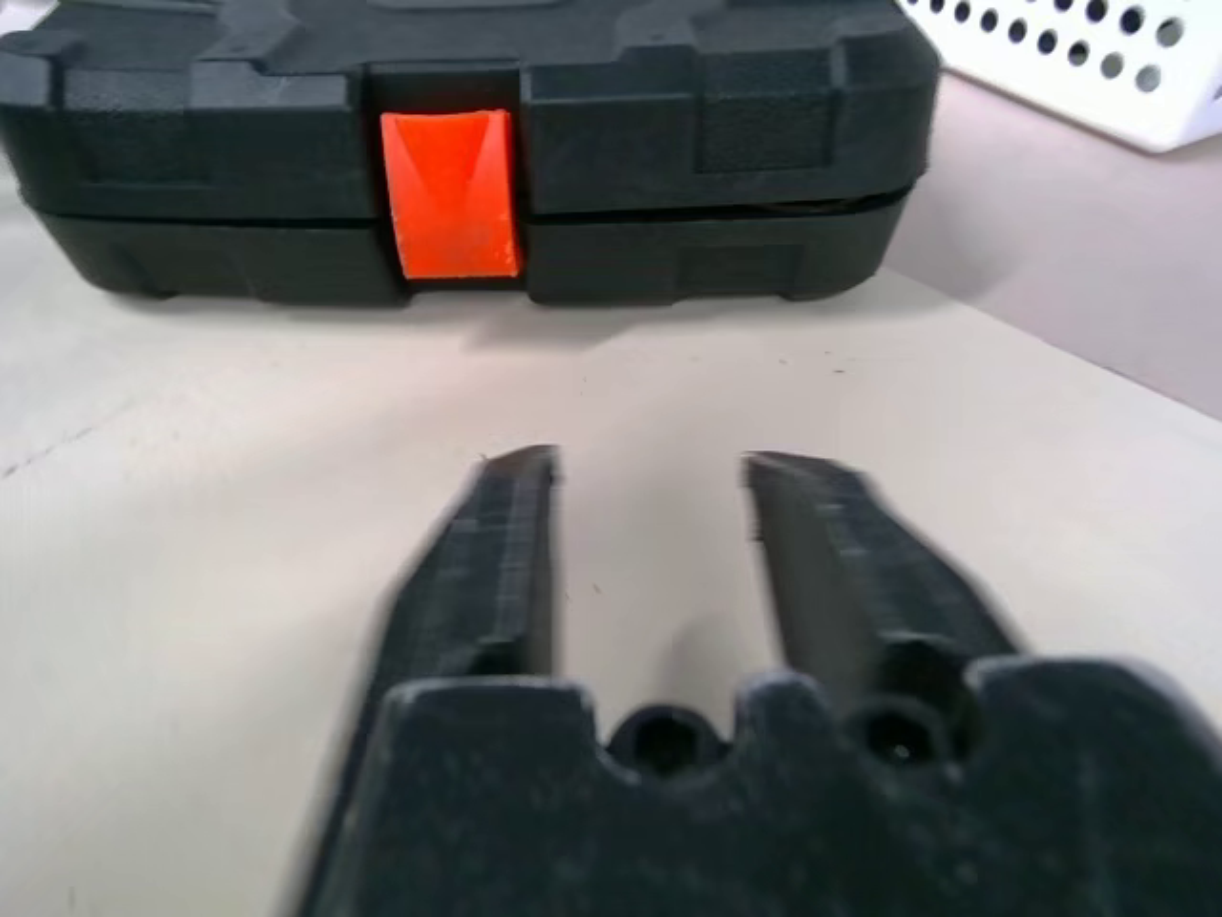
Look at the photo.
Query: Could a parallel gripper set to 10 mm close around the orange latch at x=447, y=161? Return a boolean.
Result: False
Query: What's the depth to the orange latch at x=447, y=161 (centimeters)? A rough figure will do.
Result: ~17 cm.
